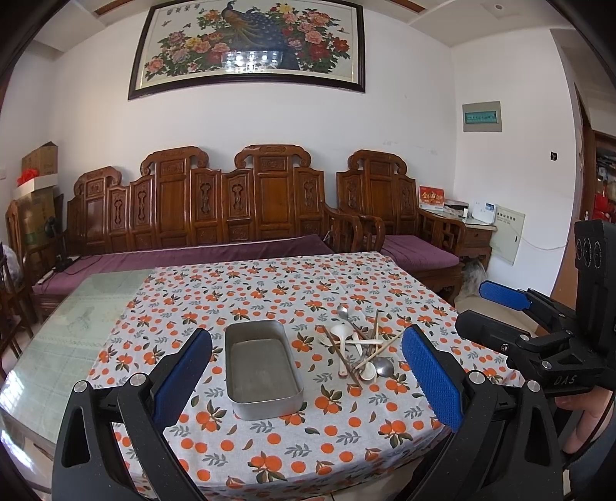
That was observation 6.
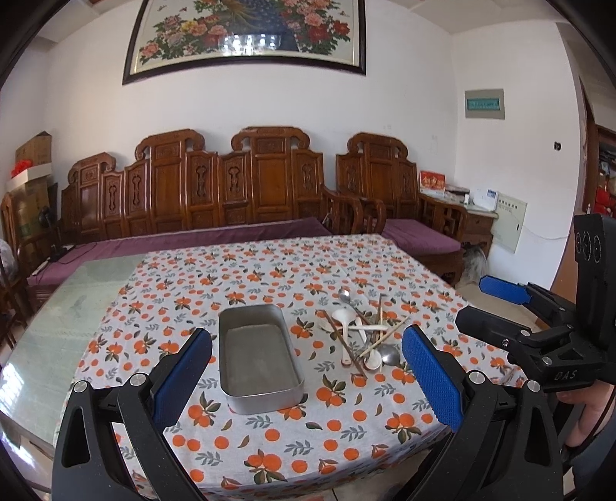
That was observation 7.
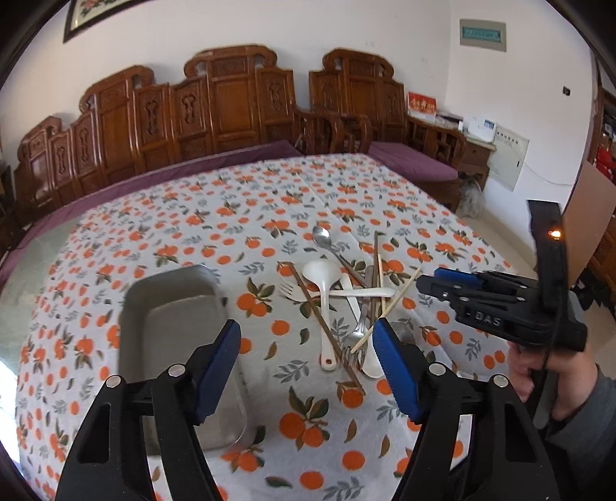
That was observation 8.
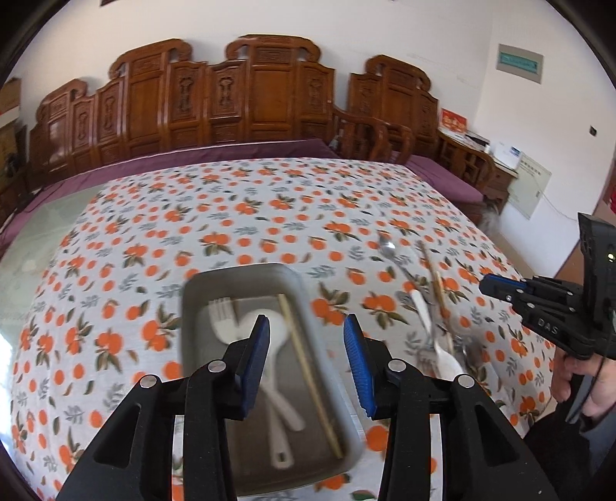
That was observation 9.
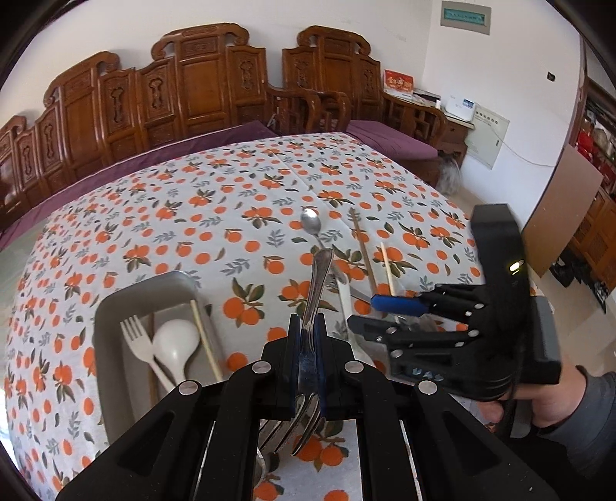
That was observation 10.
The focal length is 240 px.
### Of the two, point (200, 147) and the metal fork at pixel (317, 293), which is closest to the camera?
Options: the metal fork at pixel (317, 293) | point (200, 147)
the metal fork at pixel (317, 293)

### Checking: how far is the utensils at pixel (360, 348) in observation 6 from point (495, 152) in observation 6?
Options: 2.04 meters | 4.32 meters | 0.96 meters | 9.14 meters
2.04 meters

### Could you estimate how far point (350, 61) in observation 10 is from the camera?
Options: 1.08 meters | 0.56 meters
1.08 meters

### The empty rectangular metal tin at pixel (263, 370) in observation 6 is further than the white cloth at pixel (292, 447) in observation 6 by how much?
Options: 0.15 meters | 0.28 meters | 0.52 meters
0.15 meters

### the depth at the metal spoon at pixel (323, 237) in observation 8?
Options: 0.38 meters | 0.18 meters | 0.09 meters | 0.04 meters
0.38 meters

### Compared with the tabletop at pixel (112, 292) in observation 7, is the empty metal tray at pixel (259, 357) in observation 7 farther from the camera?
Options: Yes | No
No

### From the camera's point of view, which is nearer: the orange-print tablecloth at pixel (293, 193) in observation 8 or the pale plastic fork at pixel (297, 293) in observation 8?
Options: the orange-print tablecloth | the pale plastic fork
the pale plastic fork

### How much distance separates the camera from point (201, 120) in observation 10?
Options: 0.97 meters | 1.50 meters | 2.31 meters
0.97 meters

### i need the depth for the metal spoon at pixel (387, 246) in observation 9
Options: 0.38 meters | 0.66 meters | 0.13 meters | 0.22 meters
0.38 meters

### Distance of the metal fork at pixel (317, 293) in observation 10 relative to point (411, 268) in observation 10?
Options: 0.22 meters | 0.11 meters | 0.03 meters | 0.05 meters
0.22 meters

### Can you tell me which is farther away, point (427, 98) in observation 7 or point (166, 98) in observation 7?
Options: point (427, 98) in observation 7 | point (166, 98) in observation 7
point (427, 98) in observation 7

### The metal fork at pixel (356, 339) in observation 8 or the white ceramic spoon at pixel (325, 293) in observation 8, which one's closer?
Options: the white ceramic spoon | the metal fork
the metal fork

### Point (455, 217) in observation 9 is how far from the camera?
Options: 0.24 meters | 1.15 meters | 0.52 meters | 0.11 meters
0.52 meters

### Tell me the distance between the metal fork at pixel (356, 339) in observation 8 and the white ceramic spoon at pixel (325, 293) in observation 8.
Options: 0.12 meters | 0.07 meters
0.07 meters

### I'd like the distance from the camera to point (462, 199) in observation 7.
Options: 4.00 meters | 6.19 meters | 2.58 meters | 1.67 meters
1.67 meters

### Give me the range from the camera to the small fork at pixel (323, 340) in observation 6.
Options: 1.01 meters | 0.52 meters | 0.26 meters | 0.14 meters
0.52 meters

